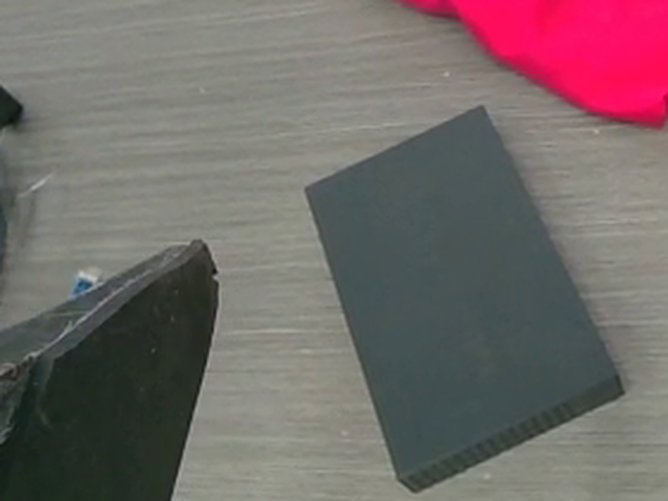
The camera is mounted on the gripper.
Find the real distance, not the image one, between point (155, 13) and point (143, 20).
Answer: 0.9 cm.
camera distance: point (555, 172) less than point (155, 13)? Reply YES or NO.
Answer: YES.
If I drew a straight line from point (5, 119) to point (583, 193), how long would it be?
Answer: 36.6 cm.
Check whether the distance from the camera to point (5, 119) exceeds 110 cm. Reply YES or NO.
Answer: NO.
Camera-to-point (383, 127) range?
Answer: 50.3 cm.
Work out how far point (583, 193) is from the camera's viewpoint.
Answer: 43.8 cm.
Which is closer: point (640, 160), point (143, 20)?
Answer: Point (640, 160).
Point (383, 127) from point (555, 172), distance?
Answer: 10.2 cm.
